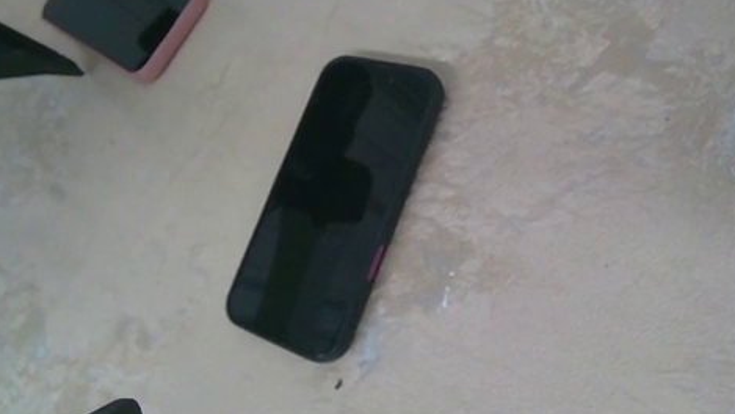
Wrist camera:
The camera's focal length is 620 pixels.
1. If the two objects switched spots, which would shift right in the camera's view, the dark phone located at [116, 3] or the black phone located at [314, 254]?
the dark phone
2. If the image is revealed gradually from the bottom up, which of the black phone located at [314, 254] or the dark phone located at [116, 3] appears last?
the dark phone
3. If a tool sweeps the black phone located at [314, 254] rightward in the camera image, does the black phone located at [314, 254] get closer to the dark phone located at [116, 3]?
no
